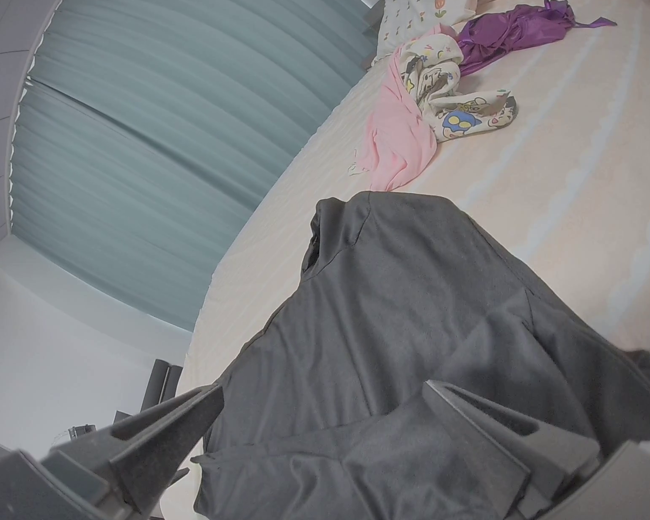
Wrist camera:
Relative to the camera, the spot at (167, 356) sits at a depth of 1.83 metres.
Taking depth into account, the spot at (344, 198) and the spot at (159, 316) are 2.56 metres apart.
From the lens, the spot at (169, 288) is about 1.85 metres away.
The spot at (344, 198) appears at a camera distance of 0.39 metres.
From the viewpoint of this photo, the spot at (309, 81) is 1.19 metres away.
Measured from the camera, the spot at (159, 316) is 2.00 metres away.
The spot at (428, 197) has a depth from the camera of 0.20 metres.
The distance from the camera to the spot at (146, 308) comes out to 1.90 metres.
